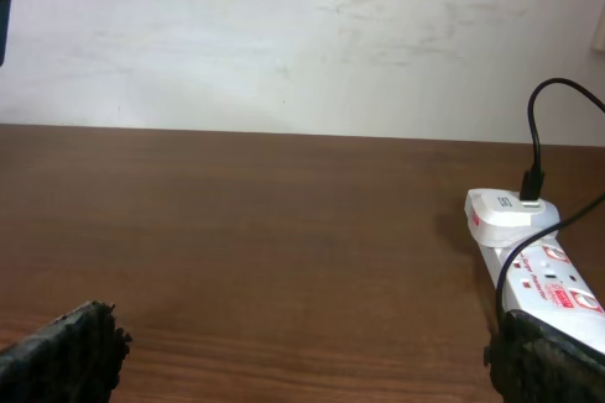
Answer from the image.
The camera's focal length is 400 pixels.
<question>Along the approach direction, how far is the white adapter at x=548, y=291 past the fingertips, in cm? Return JSON.</question>
<answer>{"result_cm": 16.9}</answer>
<question>Measure the sideways offset of the white adapter at x=548, y=291 from the jaws. Answer in cm. Return JSON. Count right as positive.</question>
<answer>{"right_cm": 18.0}</answer>
